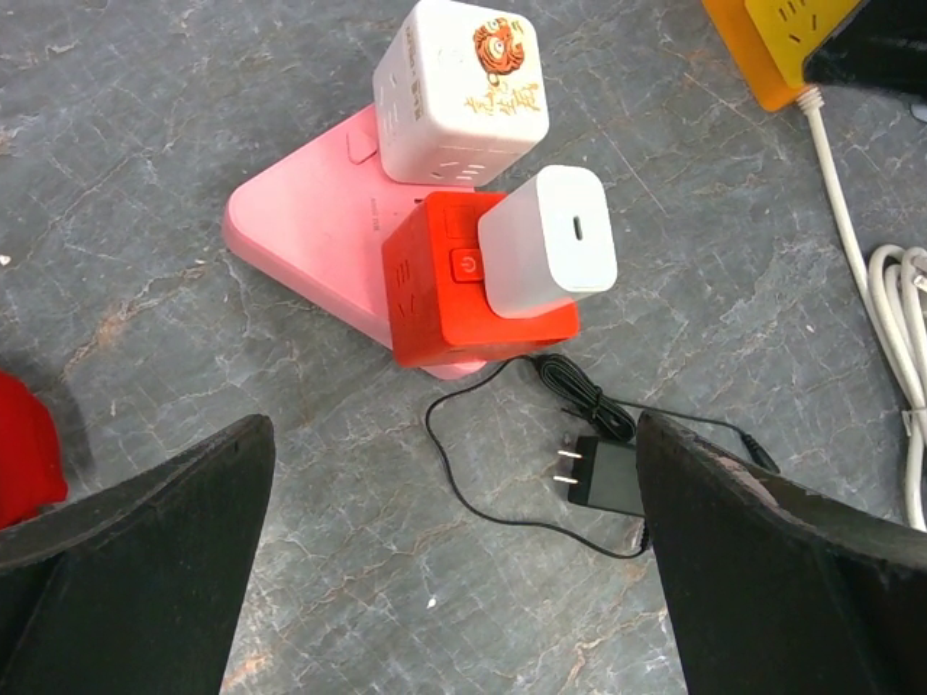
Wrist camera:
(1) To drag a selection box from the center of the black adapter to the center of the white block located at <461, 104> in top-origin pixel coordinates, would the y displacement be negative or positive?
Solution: negative
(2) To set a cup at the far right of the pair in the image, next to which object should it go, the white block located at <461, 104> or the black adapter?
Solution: the black adapter
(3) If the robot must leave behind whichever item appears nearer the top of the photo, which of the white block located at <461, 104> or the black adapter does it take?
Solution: the black adapter
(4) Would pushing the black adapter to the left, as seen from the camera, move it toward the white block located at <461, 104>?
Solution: yes
